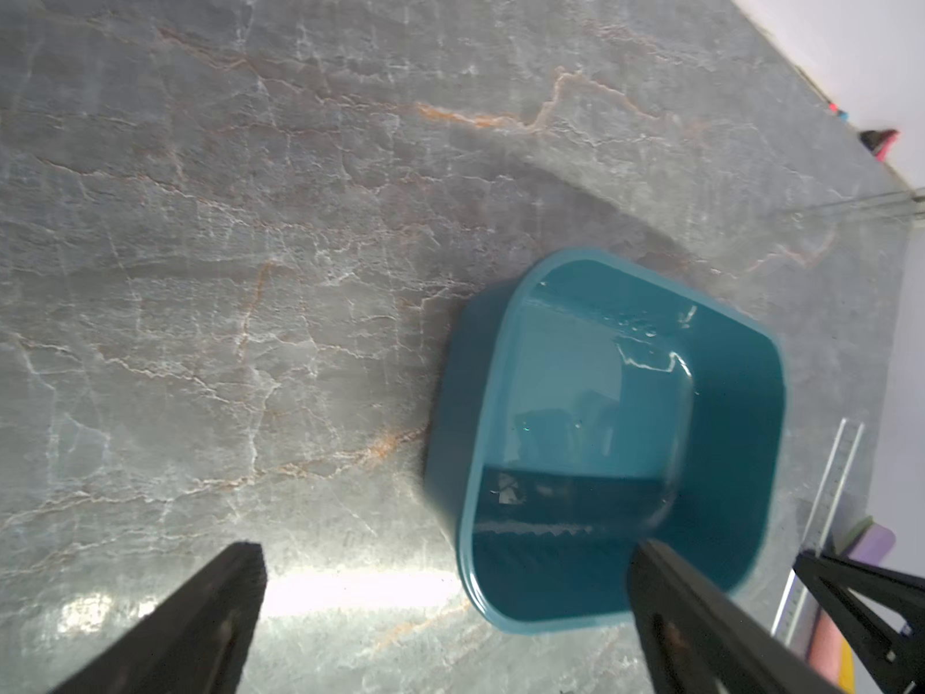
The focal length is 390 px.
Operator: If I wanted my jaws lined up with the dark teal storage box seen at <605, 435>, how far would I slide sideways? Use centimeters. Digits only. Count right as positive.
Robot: 12.0
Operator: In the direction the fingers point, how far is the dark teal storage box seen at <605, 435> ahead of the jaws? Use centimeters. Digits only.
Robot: 15.9
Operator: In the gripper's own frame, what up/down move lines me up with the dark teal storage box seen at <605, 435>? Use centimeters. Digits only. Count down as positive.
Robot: 9.4
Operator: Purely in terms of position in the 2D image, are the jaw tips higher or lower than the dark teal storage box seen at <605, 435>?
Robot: lower
